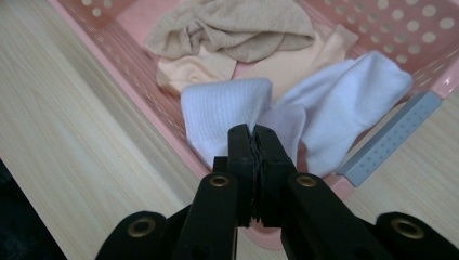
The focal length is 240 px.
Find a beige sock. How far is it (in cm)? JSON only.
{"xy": [208, 67], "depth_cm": 23.9}
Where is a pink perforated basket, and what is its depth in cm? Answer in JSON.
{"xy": [407, 28], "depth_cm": 19.2}
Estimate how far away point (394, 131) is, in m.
0.14
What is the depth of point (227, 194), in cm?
6.6
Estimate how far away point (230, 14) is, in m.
0.23
